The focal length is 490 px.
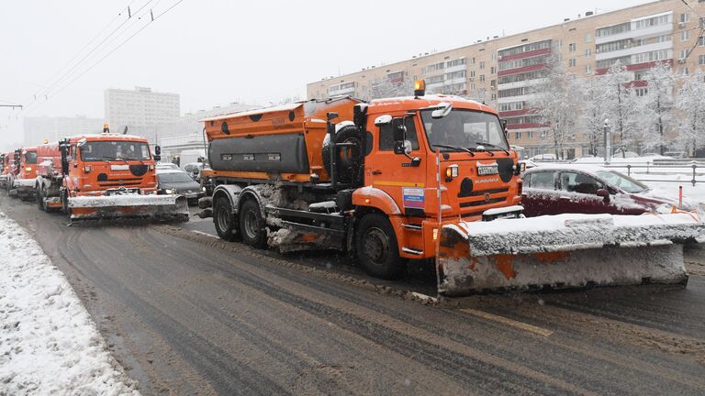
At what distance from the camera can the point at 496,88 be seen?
73750 millimetres

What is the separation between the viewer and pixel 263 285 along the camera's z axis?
685 cm

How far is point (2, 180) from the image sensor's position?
34.9m

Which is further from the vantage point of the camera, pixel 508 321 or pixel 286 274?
pixel 286 274

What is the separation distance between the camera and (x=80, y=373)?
402 centimetres

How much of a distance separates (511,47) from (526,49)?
2198 millimetres

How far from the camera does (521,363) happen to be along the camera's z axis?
162 inches

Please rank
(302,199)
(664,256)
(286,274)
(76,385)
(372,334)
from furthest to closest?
(302,199), (286,274), (664,256), (372,334), (76,385)

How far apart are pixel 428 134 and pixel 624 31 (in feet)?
213

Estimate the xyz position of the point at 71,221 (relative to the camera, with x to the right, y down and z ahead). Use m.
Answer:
(-7.82, 0.65, 13.62)

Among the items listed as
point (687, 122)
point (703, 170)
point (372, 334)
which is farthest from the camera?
point (687, 122)

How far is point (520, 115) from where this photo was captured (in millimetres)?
68500

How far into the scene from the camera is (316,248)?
29.9ft

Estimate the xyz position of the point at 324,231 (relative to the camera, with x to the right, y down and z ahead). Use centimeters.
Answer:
(-46, 55, 796)

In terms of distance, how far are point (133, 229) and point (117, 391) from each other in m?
9.80

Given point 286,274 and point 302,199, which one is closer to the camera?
point 286,274

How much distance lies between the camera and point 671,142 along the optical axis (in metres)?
50.2

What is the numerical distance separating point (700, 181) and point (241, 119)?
16.5 meters

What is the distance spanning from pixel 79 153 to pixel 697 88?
5137cm

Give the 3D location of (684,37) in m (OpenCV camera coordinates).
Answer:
(38.00, -18.45, 56.06)

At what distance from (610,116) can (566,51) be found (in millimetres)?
18344

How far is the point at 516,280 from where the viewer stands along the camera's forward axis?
569 centimetres

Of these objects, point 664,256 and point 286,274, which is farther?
point 286,274
